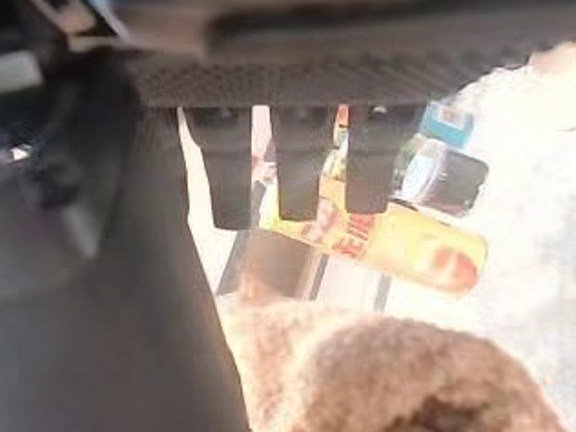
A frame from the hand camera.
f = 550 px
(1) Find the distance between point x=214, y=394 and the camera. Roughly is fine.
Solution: Looking through the camera, point x=214, y=394 is about 3 inches away.
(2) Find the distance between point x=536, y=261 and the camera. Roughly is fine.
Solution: Looking through the camera, point x=536, y=261 is about 17 inches away.
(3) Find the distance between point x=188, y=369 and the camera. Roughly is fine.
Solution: Looking through the camera, point x=188, y=369 is about 3 inches away.
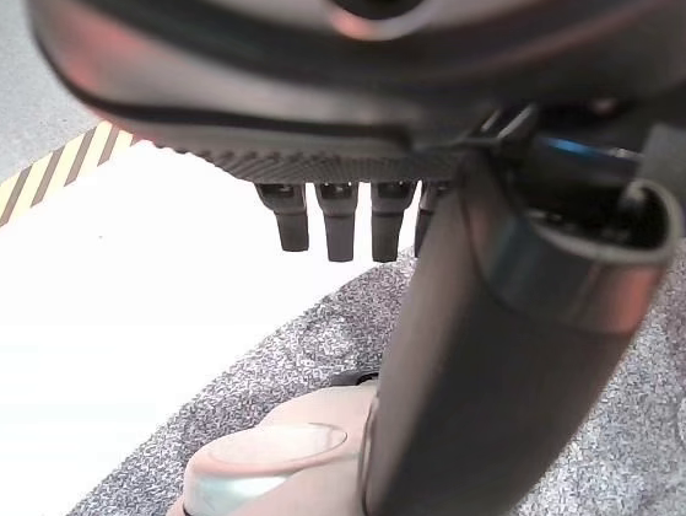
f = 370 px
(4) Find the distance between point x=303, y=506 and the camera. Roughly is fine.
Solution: Looking through the camera, point x=303, y=506 is about 4 inches away.
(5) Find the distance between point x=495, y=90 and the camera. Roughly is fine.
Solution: Looking through the camera, point x=495, y=90 is about 2 inches away.
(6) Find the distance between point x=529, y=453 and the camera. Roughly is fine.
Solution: Looking through the camera, point x=529, y=453 is about 3 inches away.
